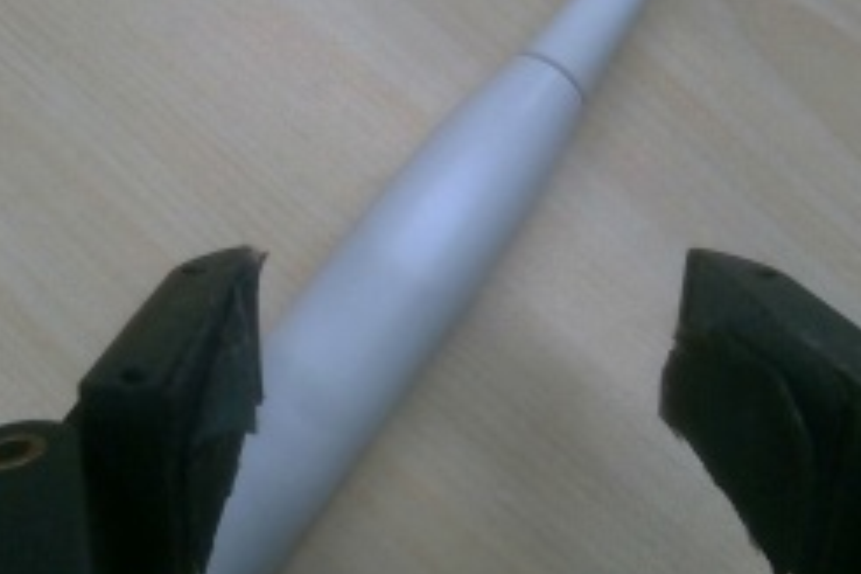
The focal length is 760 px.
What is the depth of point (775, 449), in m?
0.074
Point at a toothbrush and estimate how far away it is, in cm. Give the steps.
Position in the image: (446, 218)
Opposite edges: (375, 203), (481, 278)
Span in the image = √((481 − 375)² + (278 − 203)²) = 130 px
Physical span ≈ 2.4 cm
Depth = focal length × physical span / span in the image = 760 × 2.4 / 130 = 14.0 cm
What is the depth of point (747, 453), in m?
0.079
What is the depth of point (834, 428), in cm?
6.7
